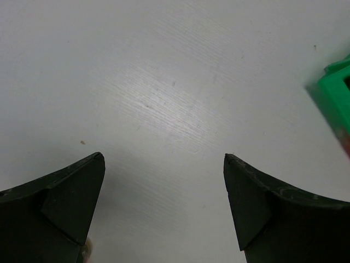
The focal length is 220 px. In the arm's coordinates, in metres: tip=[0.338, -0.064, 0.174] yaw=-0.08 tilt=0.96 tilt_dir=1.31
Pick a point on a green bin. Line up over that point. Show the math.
Green bin: at (333, 94)
Going straight down, the gripper lands at: (140, 150)
Offset right in the picture ~ 0.295 m
Offset up in the picture ~ 0.086 m
Picture right, in the arm's axes = (cos(yaw), sin(yaw)) = (cos(-0.08), sin(-0.08)) = (0.997, -0.080)
Picture up, in the arm's axes = (-sin(yaw), cos(yaw)) = (0.080, 0.997)
Move = offset right * picture right + offset up * picture up = 0.295 * (0.997, -0.080) + 0.086 * (0.080, 0.997) = (0.301, 0.062) m
Goal = tip + move = (0.338, -0.064) + (0.301, 0.062) = (0.639, -0.002) m
Distance to move = sqrt(0.301**2 + 0.062**2) = 0.307 m
Lined up before the move (within 0.02 m)? 0.307 >= 0.02, so no
